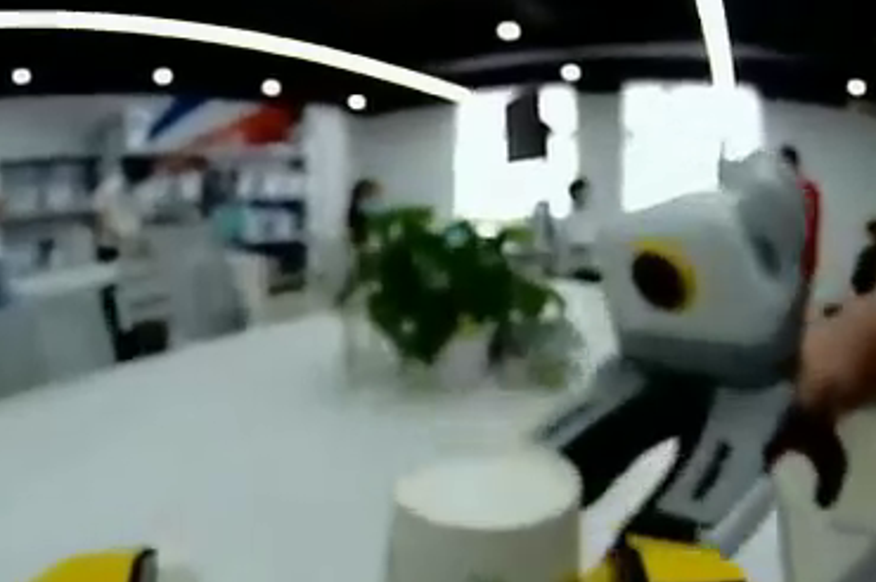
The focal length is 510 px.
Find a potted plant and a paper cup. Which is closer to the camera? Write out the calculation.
Potted plant: at (446, 292), depth ~ 75.1 cm
Paper cup: at (481, 559), depth ~ 10.9 cm
Compare the depths: 10.9 < 75.1
Answer: paper cup
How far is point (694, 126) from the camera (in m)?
3.987
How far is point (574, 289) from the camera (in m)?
1.773
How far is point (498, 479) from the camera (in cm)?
13.0
